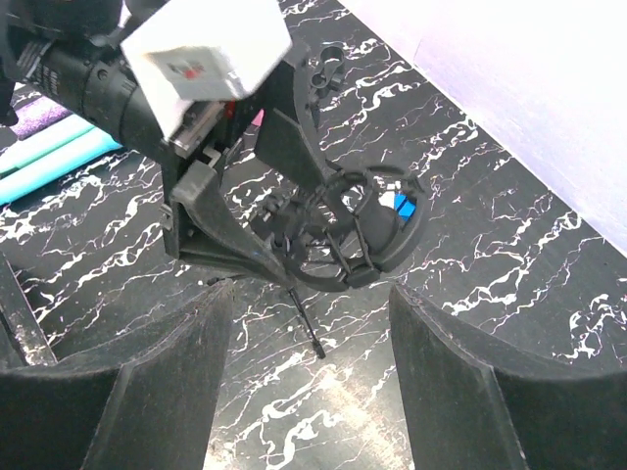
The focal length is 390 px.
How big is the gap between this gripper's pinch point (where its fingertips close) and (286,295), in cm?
37.2

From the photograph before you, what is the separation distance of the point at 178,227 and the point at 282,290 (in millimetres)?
319

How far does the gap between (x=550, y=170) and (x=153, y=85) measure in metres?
0.597

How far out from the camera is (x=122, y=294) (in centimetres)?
50.9

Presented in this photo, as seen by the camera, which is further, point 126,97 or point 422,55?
point 422,55

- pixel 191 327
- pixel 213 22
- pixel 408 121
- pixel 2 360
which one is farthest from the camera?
pixel 408 121

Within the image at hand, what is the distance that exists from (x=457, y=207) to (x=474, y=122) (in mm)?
168

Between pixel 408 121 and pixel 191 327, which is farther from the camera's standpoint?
pixel 408 121

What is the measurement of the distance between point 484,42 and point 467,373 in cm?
61.1

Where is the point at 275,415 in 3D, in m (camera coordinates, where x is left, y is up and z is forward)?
(0.046, -0.212, 0.458)

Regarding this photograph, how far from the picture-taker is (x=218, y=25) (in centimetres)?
13.2

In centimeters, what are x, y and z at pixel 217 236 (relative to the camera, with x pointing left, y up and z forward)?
(5.1, 0.1, 20.6)

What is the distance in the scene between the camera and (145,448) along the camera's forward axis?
2.87 inches

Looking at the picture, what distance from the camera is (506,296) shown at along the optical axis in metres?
0.523

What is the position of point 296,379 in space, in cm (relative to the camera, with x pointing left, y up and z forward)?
(2.2, -17.4, 47.4)

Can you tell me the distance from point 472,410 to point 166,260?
1.689ft

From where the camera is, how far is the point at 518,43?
1.683 ft

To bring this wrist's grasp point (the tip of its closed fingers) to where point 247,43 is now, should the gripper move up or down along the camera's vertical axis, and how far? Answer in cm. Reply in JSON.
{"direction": "up", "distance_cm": 9.2}

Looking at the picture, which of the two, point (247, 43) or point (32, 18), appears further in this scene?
point (32, 18)

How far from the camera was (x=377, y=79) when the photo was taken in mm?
669

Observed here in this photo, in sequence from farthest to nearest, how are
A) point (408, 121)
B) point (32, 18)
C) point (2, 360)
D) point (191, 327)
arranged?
point (408, 121)
point (2, 360)
point (32, 18)
point (191, 327)

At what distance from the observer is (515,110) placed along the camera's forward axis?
0.571 m

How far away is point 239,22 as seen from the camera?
0.448 feet

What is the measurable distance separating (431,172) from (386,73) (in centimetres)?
21.1

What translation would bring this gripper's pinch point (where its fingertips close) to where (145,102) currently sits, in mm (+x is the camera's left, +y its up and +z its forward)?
(88, 92, 54)

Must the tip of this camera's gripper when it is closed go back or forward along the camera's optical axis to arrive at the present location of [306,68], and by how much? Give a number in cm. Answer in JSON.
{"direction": "forward", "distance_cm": 7.7}

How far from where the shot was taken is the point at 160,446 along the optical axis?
0.079m
